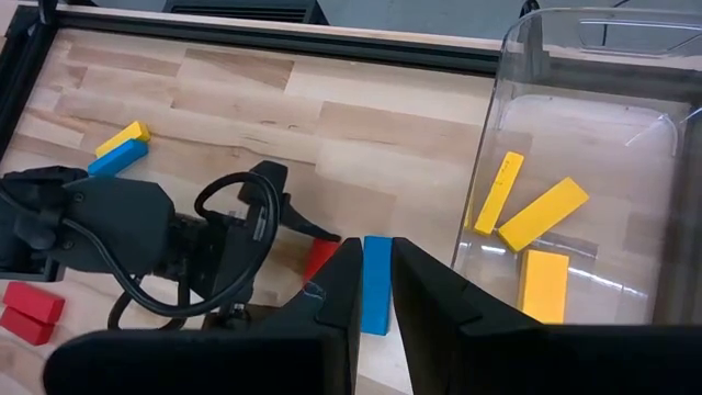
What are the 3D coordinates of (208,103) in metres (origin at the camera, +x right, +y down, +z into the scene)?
(-0.182, -0.117, 0.458)

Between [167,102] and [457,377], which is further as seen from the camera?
[167,102]

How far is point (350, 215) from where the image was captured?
0.37m

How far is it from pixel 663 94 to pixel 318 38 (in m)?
0.34

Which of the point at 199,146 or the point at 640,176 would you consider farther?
the point at 199,146

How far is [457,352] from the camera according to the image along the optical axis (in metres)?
0.06

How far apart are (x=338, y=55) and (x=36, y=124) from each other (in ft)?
1.62

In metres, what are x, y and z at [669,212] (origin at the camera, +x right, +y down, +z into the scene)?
(0.266, 0.015, 0.293)

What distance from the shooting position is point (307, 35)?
415 mm

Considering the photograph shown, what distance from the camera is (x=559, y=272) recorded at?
280mm

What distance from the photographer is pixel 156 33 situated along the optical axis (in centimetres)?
50.3

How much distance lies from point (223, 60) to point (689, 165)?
503 millimetres

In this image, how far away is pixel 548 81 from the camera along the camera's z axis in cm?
33.4

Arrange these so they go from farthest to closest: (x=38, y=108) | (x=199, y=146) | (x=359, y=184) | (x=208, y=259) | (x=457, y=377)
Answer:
(x=38, y=108) > (x=199, y=146) > (x=359, y=184) > (x=208, y=259) > (x=457, y=377)

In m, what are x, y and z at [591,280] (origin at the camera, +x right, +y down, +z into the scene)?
(0.206, 0.073, 0.300)

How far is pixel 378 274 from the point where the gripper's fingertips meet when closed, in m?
0.24

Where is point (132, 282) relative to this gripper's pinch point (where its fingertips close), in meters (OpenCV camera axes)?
(-0.142, 0.035, 0.104)

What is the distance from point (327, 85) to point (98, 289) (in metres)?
0.38

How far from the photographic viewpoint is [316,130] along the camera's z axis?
1.331 feet

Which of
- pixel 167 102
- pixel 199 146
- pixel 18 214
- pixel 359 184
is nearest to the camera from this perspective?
pixel 18 214

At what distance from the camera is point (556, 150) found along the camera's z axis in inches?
12.95

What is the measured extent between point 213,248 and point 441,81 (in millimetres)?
276

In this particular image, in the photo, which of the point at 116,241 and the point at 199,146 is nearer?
the point at 116,241

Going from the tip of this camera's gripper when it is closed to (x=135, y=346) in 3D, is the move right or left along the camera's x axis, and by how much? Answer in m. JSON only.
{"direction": "left", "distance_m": 0.031}

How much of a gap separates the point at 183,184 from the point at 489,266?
1.191ft

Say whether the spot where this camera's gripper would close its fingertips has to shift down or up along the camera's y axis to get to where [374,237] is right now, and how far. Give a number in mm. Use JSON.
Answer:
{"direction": "down", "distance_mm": 23}

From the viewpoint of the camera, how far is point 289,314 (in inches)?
2.45
